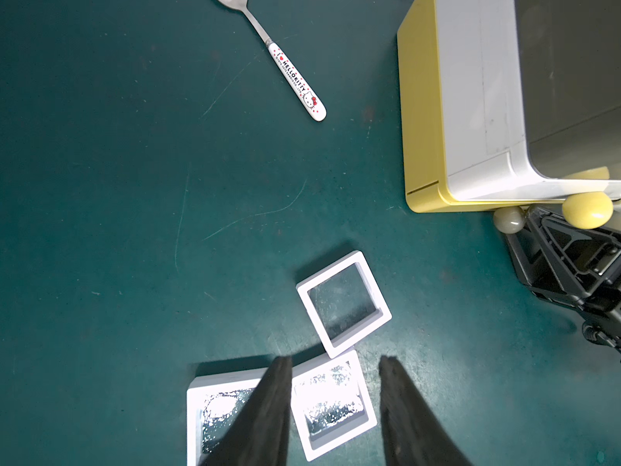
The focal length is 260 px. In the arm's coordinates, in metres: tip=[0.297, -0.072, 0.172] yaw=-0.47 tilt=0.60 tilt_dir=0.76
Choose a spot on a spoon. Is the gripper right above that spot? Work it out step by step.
Spoon: at (308, 98)
Where the gripper would land: (302, 302)
Error right in the picture ≈ 0.005 m
Error up in the picture ≈ 0.182 m
Picture right, in the arm's axes = (cos(yaw), sin(yaw)) = (cos(-0.47), sin(-0.47)) = (0.892, -0.453)
Picture up, in the arm's axes = (-sin(yaw), cos(yaw)) = (0.453, 0.892)
Move = error right × picture right + error up × picture up = 0.005 × (0.892, -0.453) + 0.182 × (0.453, 0.892) = (0.087, 0.160) m
New position = tip + move = (0.297, -0.072) + (0.087, 0.160) = (0.384, 0.088) m
Distance to move = √(0.087² + 0.160²) = 0.182 m
Lined up (within 0.02 m)? 0.182 ≥ 0.02, so no
